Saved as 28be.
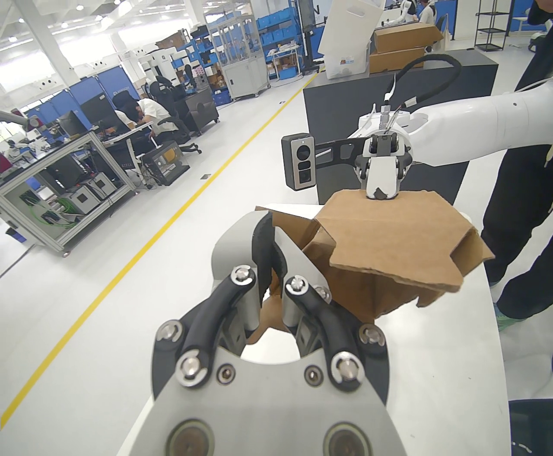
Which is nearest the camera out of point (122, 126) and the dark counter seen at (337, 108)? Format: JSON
{"answer": "dark counter seen at (337, 108)"}
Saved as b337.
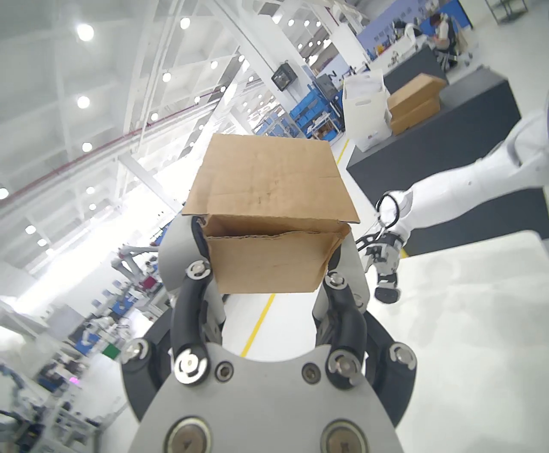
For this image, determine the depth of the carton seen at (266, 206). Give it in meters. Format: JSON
{"answer_m": 0.09}
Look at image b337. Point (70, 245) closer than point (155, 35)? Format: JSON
{"answer": false}
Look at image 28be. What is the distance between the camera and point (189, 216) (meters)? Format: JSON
{"answer_m": 2.08}
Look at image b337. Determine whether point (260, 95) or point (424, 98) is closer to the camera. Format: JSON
{"answer": "point (424, 98)"}
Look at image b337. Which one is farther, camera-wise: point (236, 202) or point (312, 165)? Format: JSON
{"answer": "point (312, 165)"}
